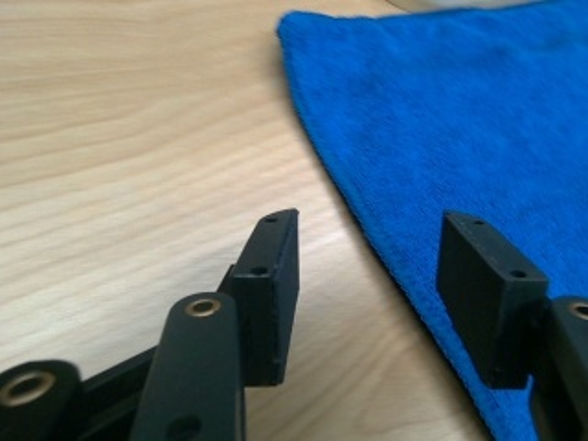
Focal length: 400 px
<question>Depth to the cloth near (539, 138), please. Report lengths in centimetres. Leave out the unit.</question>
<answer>19.0</answer>
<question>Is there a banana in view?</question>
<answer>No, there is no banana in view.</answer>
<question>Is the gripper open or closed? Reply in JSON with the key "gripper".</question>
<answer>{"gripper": "open"}</answer>
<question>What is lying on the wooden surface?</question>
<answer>A blue cloth is lying on the wooden surface.</answer>
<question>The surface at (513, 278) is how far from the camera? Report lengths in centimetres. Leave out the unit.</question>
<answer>6.8</answer>
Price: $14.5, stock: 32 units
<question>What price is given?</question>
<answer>The price is $14.5.</answer>
